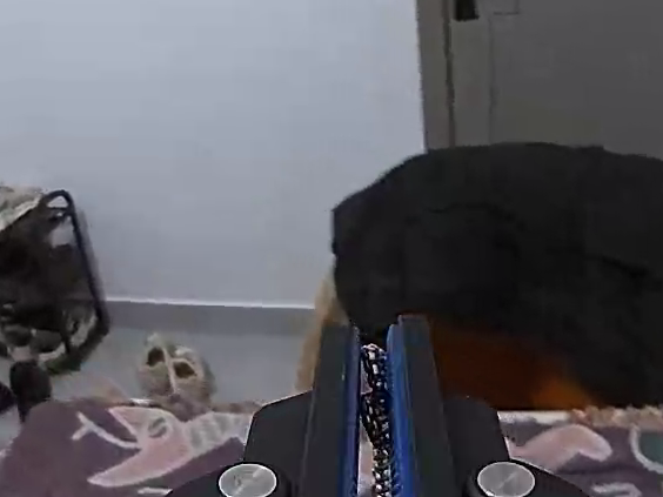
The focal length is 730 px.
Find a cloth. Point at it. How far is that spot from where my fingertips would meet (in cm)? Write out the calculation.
Where the fingertips would meet: at (373, 355), depth ≈ 12.9 cm
Cloth: at (614, 261), depth ≈ 73.2 cm
Ahead = object depth - fingertip depth = 73.2 - 12.9 = 60.3 cm
Right of the fingertips ≈ 26.0 cm
Down from the fingertips ≈ 7.5 cm
Distance = sqrt(ahead^2 + right^2 + down^2) = sqrt(60.3^2 + 26.0^2 + 7.5^2) = 66.1 cm
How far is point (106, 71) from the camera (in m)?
1.87
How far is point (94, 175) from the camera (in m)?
1.99
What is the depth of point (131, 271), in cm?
209.5
